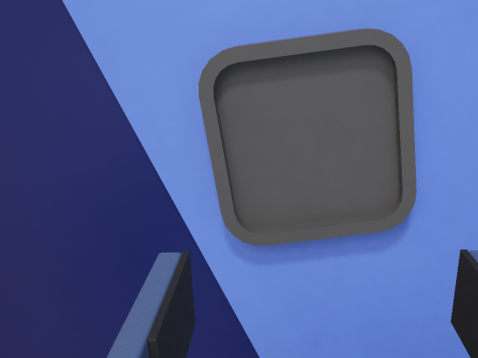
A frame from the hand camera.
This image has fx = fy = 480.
**Question:** Should the hand be moved left or right to match up with the point at column 75, row 304?
**Answer:** Left

**Question:** Looking down the gripper's axis, how far ahead of the tips is the tray at column 312, row 136?
**Answer:** 12.9 centimetres

**Question:** How far is the point at column 213, row 122 in front of your fingers, counting only the gripper's forward direction?
**Answer:** 12.2 centimetres

